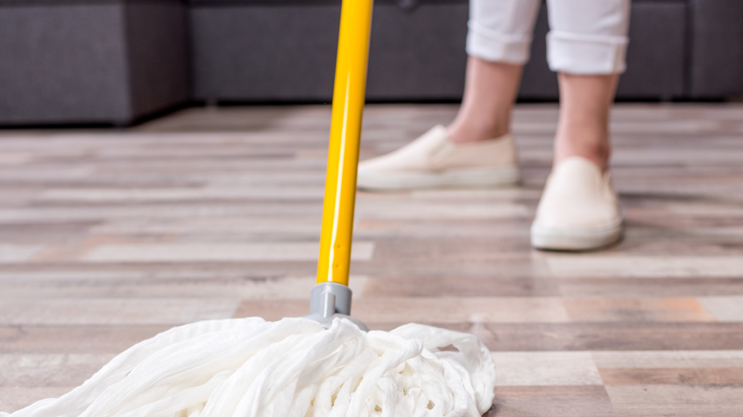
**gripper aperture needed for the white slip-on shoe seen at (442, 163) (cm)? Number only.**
8.9

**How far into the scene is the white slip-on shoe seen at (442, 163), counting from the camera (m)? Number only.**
2.231

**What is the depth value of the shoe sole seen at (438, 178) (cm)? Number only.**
223.2

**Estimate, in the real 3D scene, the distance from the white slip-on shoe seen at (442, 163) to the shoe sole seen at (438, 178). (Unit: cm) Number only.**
2.3

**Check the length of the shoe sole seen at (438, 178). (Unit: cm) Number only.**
23.6

